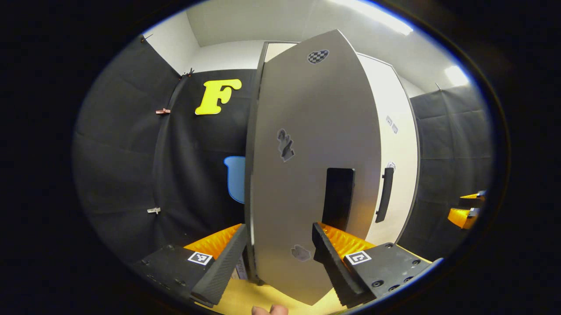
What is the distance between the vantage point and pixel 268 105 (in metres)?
0.293

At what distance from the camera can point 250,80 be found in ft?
2.642

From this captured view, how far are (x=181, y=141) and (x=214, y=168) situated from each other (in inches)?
11.68

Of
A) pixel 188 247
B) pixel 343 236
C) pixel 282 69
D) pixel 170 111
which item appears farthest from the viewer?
pixel 170 111

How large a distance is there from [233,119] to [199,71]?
0.634 metres

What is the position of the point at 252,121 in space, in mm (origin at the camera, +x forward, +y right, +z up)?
(320, -66, 102)

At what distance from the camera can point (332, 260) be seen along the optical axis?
67 millimetres

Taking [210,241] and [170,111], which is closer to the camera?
[210,241]

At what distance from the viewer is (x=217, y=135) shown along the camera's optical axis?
0.763 metres

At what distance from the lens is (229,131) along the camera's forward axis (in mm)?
775

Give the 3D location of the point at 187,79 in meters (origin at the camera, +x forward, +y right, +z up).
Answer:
(0.727, -0.706, 0.695)

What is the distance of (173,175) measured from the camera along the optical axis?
2.302 ft

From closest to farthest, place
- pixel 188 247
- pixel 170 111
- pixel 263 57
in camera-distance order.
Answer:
1. pixel 188 247
2. pixel 263 57
3. pixel 170 111

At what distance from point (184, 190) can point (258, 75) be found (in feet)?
2.723

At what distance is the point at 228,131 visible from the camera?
773 millimetres

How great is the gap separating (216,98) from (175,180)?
659 millimetres

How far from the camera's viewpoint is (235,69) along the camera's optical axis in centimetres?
79.6

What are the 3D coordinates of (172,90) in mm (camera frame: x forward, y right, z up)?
(664, -768, 559)

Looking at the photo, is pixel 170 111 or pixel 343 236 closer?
pixel 343 236

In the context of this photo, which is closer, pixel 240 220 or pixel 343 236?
pixel 343 236

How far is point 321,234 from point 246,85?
98.2 cm

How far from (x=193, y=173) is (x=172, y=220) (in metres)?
0.441

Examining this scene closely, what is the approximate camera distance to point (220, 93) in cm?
77.1
